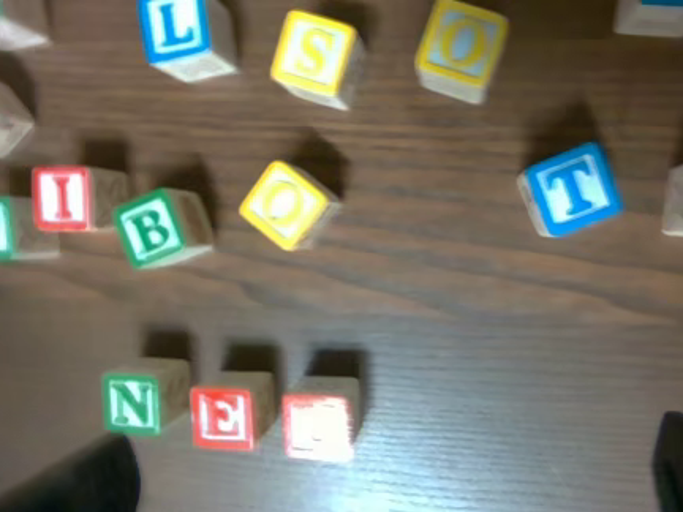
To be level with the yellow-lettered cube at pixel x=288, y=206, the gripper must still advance 5.8 in.
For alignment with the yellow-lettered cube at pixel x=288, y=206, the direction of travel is left.
